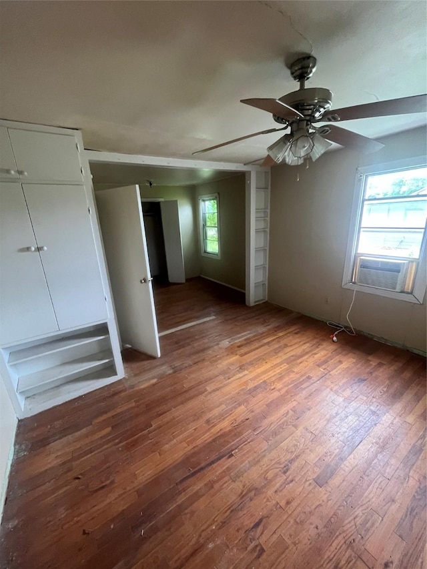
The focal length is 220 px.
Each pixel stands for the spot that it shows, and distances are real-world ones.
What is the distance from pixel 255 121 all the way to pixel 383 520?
2827 millimetres

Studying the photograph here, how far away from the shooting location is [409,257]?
2545 mm

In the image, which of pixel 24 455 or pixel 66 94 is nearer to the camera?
pixel 66 94

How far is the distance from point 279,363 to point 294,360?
0.65 feet

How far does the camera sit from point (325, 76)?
1302mm

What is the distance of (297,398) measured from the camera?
2.08 metres

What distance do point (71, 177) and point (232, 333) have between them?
103 inches

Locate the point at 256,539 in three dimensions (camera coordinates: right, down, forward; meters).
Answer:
(0.23, 1.37, 1.19)

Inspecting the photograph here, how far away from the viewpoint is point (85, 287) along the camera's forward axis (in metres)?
2.10

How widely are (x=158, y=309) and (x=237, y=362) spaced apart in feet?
6.95

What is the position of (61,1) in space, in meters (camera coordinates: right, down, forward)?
(-0.52, -0.97, 0.76)

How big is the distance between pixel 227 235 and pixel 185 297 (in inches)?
67.2

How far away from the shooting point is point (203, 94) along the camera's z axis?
141cm

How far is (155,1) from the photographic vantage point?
786 mm

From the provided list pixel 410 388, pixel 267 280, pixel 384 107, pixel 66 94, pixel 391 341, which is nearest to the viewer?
pixel 384 107

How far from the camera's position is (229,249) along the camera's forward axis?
5117 millimetres

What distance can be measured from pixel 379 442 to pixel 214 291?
12.5 ft

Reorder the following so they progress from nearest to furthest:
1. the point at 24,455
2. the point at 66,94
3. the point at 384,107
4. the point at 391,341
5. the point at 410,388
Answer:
1. the point at 384,107
2. the point at 66,94
3. the point at 24,455
4. the point at 410,388
5. the point at 391,341

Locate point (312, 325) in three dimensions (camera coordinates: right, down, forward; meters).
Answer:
(1.51, 0.63, 3.38)

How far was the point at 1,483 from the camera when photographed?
4.58 feet

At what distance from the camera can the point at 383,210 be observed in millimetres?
2674

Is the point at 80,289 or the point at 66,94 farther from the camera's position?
the point at 80,289

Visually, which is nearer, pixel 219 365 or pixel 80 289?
pixel 80 289
